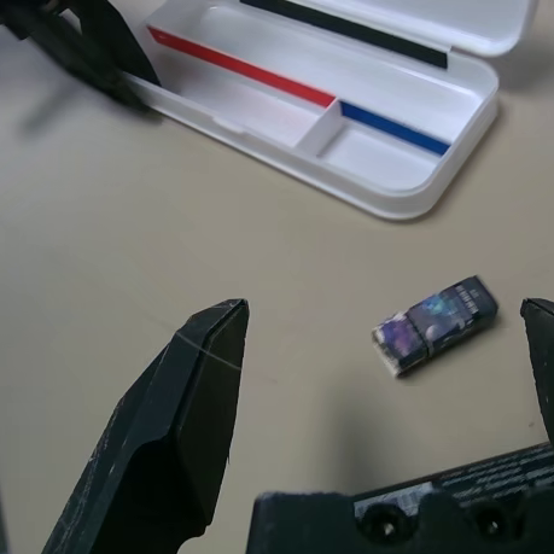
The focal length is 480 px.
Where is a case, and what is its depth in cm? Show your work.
Pixel: (367, 97)
Edges: (157, 109), (496, 109)
Size in the image = 496 - 157 = 339 px
True size ≈ 17.2 cm
Depth = focal length * true size / size in the image = 480 * 17.2 / 339 = 24.4 cm
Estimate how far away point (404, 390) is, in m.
0.167
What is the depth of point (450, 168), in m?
0.202
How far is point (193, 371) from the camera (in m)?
0.087
